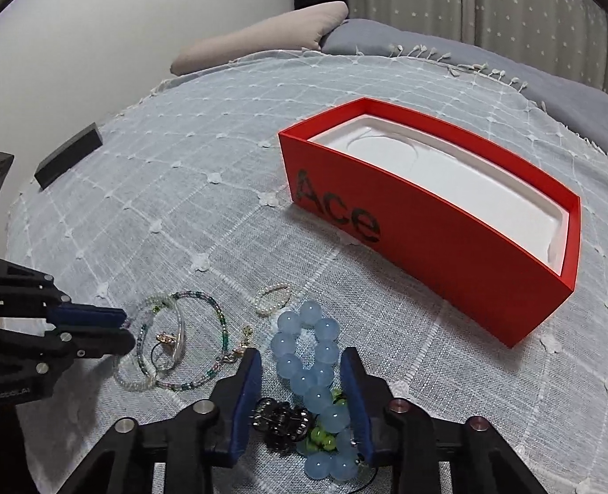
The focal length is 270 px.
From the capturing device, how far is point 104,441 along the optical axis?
4.6cm

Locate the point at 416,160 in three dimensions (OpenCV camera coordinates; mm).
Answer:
(74, -60, 164)

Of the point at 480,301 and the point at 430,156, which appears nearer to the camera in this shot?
the point at 480,301

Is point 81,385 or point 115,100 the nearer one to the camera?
point 81,385

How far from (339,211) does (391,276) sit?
0.164ft

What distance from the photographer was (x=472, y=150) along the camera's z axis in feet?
0.504

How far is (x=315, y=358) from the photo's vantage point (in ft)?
0.383

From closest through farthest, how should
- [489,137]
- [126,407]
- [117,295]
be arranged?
[126,407] < [117,295] < [489,137]

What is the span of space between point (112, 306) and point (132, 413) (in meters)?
0.083

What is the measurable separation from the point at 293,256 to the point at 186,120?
1.209 feet

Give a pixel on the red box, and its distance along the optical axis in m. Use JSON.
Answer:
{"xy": [469, 257], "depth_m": 0.106}

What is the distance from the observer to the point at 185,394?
112 millimetres

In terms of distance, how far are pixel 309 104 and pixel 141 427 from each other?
395 mm

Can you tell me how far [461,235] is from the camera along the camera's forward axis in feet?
0.340

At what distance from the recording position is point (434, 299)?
0.134 meters

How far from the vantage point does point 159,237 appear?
0.195 meters

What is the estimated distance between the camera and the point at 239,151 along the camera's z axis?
26.9cm

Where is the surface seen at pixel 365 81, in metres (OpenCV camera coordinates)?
(0.114, -0.320, 0.441)

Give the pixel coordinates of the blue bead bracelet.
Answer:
[314,372]

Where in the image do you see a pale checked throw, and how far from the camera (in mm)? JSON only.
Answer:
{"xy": [456, 372], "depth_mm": 105}
